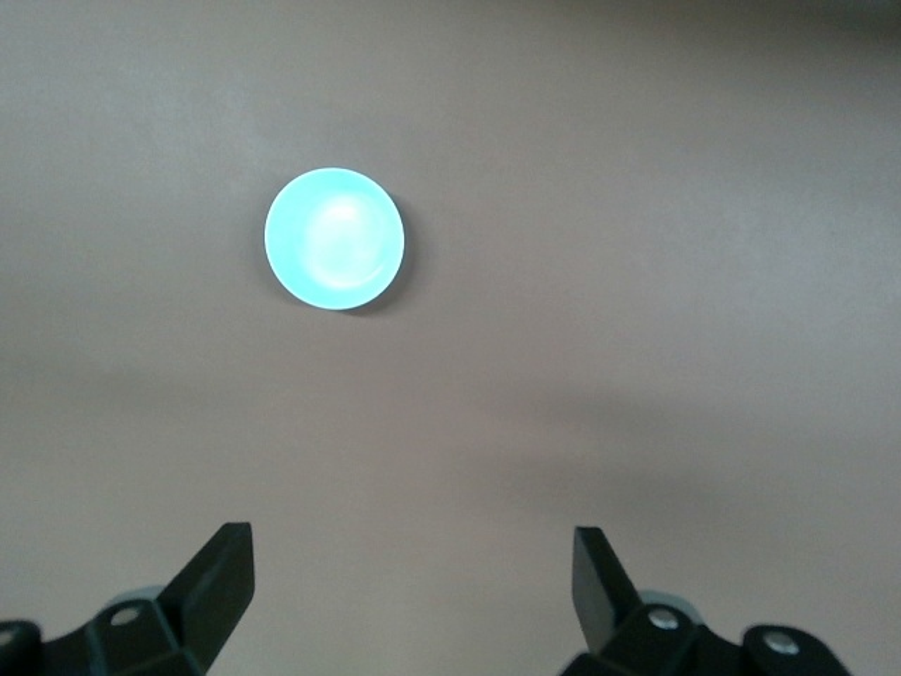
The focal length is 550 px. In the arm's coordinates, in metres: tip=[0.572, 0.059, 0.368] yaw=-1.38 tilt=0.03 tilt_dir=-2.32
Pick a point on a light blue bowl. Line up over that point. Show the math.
Light blue bowl: pixel (332, 221)
Where the gripper would land: (433, 350)
Gap right in the image ~ -0.089 m
Gap up in the image ~ 0.122 m
Image right, in the arm's axes = (cos(yaw), sin(yaw)) = (cos(-1.38), sin(-1.38)) = (0.190, -0.982)
Image up, in the arm's axes = (-sin(yaw), cos(yaw)) = (0.982, 0.190)
Move = gap right * image right + gap up * image up = -0.089 * (0.190, -0.982) + 0.122 * (0.982, 0.190) = (0.103, 0.111) m
Target = tip + move = (0.572, 0.059) + (0.103, 0.111) = (0.675, 0.170) m
Length of the move = sqrt(0.103**2 + 0.111**2) = 0.151 m
Already lined up (within 0.02 m)? 0.151 >= 0.02, so no
